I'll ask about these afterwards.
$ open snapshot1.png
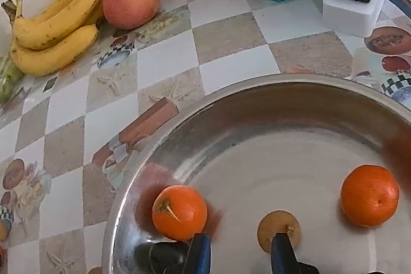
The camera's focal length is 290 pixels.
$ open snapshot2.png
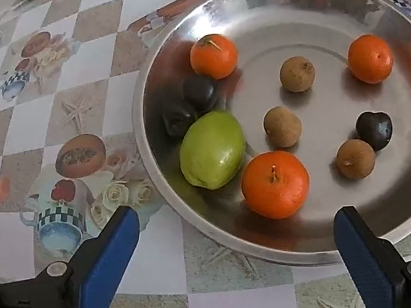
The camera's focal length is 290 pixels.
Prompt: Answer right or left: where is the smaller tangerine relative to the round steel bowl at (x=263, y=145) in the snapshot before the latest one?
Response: Left.

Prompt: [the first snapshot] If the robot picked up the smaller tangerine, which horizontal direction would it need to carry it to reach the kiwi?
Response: Right.

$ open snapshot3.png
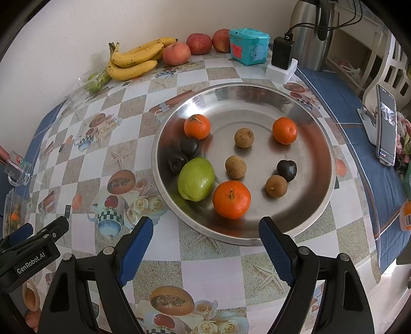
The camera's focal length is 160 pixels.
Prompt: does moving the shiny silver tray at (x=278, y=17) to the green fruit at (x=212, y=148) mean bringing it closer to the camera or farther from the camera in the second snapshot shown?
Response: Closer.

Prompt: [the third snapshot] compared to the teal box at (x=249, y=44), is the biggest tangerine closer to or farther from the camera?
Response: Closer.

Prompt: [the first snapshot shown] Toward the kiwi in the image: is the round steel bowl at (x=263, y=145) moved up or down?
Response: Down.

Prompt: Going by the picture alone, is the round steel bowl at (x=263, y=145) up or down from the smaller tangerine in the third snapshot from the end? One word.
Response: Up.

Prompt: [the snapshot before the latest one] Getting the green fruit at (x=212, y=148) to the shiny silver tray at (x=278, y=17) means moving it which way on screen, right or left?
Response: Right.

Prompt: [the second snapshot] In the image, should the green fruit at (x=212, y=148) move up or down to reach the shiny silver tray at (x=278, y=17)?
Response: Up.

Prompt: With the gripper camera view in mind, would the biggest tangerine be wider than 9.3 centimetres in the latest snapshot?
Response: No.

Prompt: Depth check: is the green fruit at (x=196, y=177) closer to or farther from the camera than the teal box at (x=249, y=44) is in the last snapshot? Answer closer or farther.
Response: Closer.

